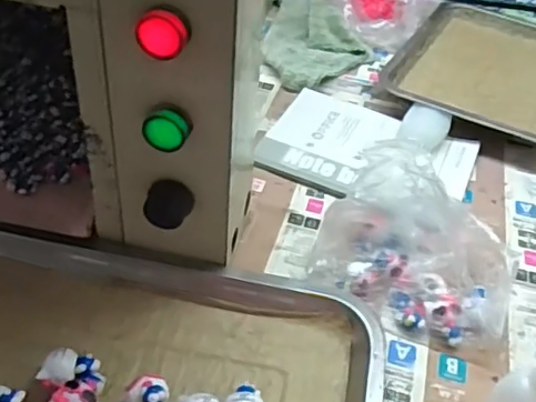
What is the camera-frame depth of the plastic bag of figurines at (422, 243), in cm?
47.5
